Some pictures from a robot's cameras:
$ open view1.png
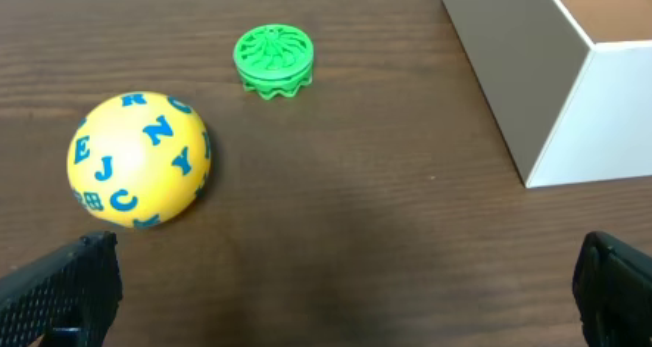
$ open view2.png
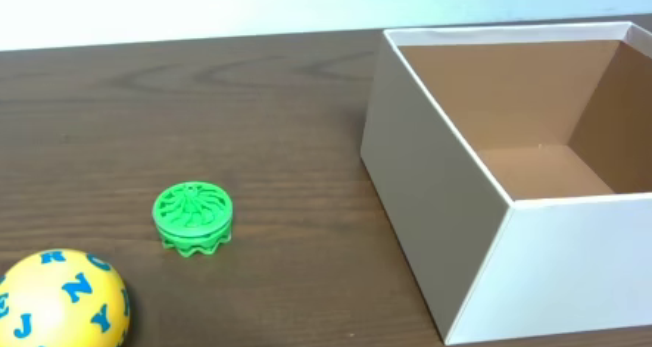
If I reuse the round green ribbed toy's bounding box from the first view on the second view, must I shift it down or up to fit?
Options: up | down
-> down
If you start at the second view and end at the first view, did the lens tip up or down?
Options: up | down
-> down
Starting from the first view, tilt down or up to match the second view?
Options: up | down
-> up
